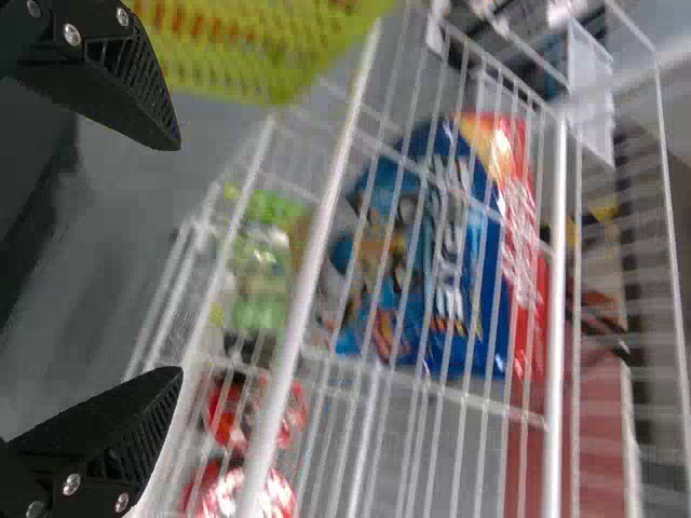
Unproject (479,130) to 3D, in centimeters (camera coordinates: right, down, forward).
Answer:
(13.3, -13.0, 43.4)

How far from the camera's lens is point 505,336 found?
0.393 meters

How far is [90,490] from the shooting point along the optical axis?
0.105 metres

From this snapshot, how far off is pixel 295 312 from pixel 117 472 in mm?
145

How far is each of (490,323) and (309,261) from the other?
0.205 metres

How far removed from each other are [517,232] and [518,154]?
88 millimetres

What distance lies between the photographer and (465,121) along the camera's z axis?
439 millimetres

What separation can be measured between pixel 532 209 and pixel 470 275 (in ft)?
0.340

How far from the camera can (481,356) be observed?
38.8 cm

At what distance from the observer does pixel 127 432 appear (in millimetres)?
122

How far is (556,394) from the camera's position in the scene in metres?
0.368

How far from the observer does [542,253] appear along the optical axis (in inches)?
16.71

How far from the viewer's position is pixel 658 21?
1674 millimetres

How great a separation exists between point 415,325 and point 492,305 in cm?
7.4

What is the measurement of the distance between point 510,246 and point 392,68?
1.531m

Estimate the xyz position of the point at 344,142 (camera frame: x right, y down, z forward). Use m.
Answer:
(-0.004, -0.080, 0.300)

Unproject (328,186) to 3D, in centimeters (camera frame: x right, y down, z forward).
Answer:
(-1.5, -4.8, 29.0)

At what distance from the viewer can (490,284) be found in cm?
40.0
